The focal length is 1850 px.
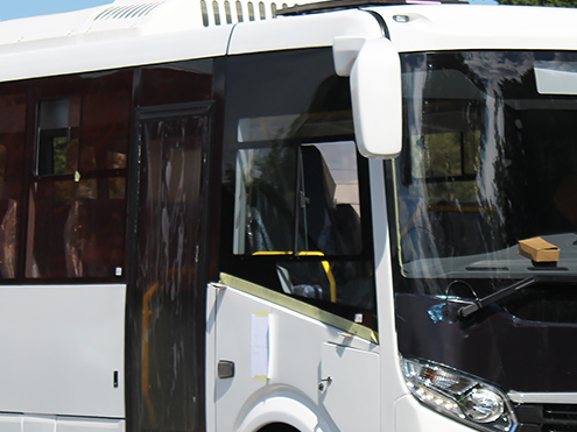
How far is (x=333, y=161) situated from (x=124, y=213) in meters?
1.79

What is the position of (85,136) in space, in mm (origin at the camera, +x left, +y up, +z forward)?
(1209, 472, 11037)

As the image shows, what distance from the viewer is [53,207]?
11.2 metres

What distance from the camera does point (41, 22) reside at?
12.1m

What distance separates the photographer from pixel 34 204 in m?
11.3

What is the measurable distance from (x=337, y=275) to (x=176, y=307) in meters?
1.36

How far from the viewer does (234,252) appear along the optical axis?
9.83 metres

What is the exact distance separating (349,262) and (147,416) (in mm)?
1901

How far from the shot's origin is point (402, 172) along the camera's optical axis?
29.2ft

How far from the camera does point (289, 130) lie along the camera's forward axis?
31.4ft

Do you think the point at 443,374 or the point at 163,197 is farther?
the point at 163,197

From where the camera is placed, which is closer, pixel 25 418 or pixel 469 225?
pixel 469 225

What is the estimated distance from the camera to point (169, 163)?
33.9ft

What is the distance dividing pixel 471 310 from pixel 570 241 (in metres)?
0.65

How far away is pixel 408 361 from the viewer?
8.70 m

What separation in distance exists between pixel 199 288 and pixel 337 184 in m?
1.22

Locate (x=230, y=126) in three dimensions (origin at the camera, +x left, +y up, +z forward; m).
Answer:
(0.31, 0.48, 9.98)

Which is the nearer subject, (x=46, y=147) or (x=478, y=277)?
(x=478, y=277)

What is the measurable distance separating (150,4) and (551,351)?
391 cm

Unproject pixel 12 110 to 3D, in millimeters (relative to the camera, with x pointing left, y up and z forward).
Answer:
(1735, 666, 11625)

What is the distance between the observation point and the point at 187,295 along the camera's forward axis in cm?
1013
